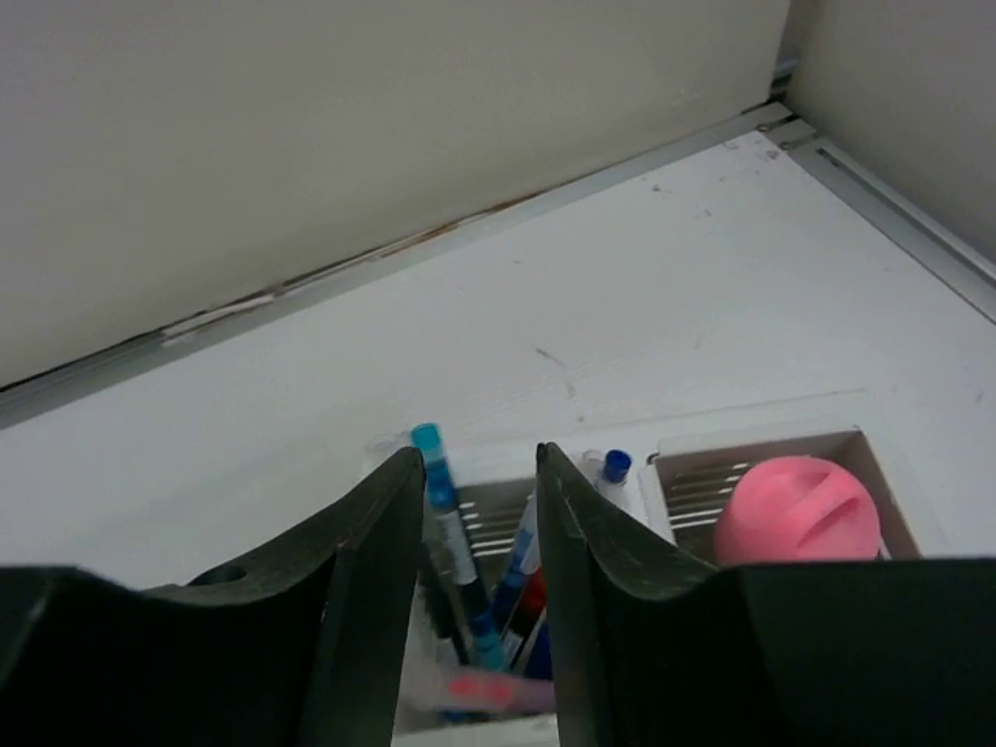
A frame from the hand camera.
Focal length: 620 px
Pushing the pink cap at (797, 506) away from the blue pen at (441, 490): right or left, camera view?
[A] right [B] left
A
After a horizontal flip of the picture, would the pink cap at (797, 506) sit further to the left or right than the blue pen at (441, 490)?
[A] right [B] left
B
